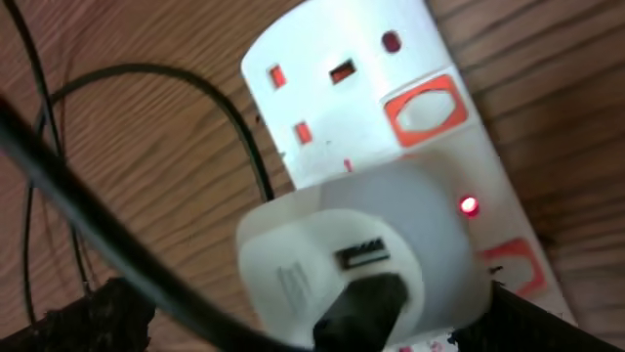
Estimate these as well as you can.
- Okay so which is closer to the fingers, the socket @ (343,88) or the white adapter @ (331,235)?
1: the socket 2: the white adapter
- 2
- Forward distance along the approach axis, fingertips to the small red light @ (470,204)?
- 11 mm.
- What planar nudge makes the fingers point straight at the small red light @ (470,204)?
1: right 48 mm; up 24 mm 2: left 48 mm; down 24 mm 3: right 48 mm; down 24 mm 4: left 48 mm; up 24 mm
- 1
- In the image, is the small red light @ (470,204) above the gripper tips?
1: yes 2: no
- 1
